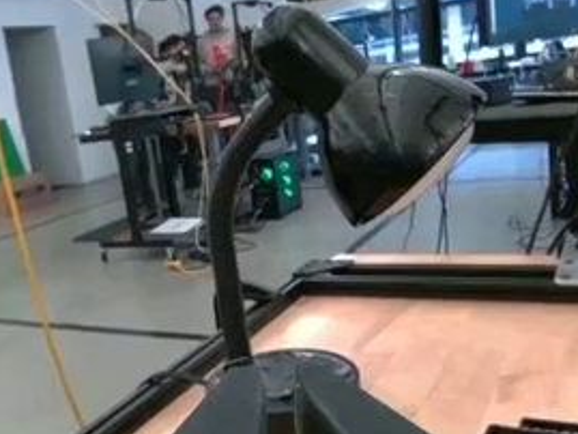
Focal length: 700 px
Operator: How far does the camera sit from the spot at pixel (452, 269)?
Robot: The spot at pixel (452, 269) sits about 83.0 cm away.
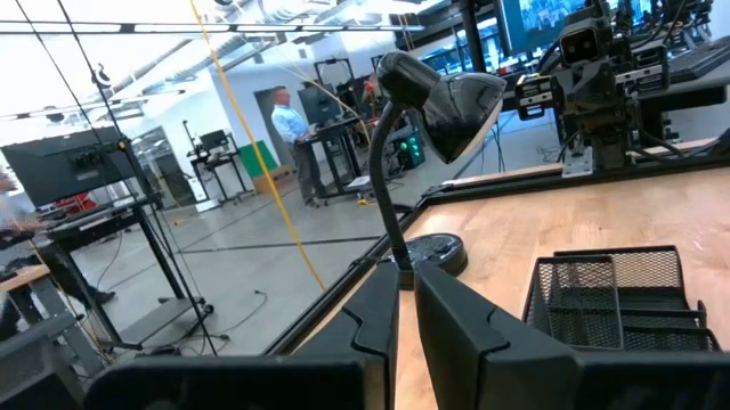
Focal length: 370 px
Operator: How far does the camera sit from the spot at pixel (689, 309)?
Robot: The spot at pixel (689, 309) sits about 32.6 cm away.
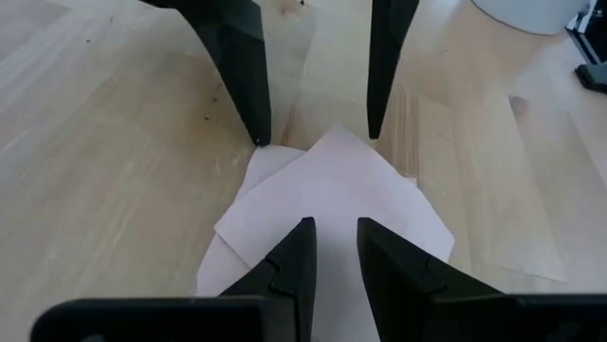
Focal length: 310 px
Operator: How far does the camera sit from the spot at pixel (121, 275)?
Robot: The spot at pixel (121, 275) sits about 10.5 cm away.
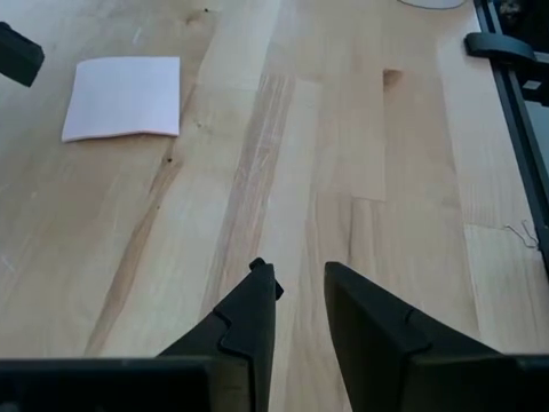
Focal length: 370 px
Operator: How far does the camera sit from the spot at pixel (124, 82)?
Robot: The spot at pixel (124, 82) sits about 26.5 cm away.
